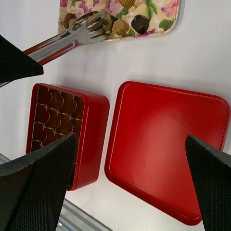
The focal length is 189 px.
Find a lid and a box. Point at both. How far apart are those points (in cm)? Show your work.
Lid: at (167, 145), depth ≈ 29.2 cm
Box: at (92, 130), depth ≈ 33.6 cm
Gap in the image plane ≈ 12.7 cm
Depth gap = 33.6 - 29.2 = 4.4 cm
Total distance = sqrt(gap in the image plane^2 + depth gap^2) = sqrt(12.7^2 + 4.4^2) = 13.4 cm
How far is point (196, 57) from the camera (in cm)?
26.6
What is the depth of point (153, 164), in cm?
30.7
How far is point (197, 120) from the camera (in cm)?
26.4
